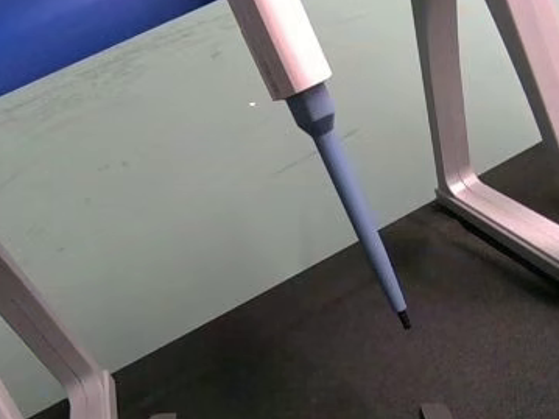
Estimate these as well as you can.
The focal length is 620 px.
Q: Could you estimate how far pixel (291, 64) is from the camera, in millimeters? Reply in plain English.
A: The depth of pixel (291, 64) is 222 millimeters.
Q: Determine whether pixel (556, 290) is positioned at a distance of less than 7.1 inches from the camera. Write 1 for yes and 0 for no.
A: 0
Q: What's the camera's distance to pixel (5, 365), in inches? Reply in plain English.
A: In this image, the depth of pixel (5, 365) is roughly 27.1 inches.
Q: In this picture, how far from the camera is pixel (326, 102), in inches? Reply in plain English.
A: The range from the camera to pixel (326, 102) is 9.3 inches.
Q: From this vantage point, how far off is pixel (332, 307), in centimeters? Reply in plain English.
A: The range from the camera to pixel (332, 307) is 38.3 centimeters.
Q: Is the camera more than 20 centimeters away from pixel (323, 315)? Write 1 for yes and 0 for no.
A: 1
